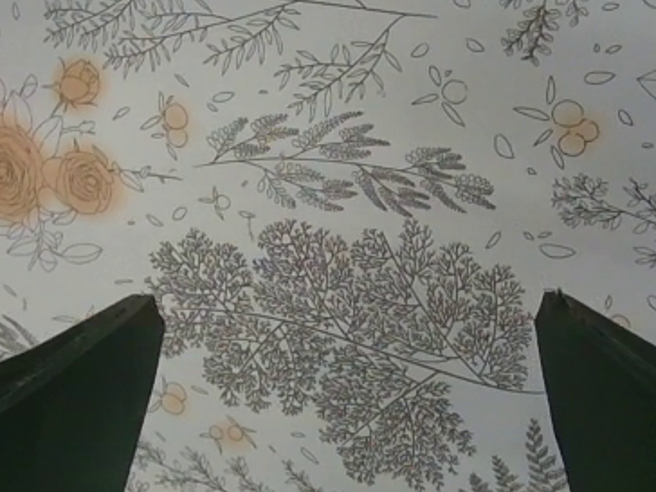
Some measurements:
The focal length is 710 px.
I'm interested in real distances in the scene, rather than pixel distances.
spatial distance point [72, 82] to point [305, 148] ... 0.101 m.
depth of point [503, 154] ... 0.231 m.
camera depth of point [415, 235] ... 0.249 m.
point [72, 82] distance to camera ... 0.281 m.
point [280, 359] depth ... 0.281 m.
